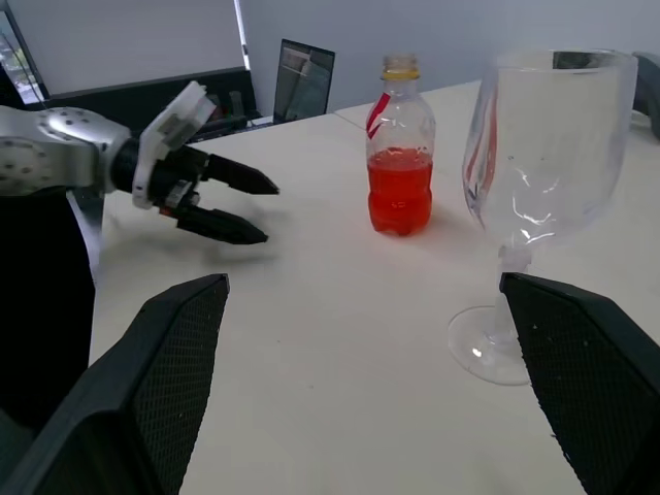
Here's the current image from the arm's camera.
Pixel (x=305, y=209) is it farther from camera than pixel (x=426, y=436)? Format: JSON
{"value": true}
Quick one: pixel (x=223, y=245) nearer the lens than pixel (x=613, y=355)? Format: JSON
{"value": false}
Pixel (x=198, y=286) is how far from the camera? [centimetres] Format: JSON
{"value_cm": 8.9}
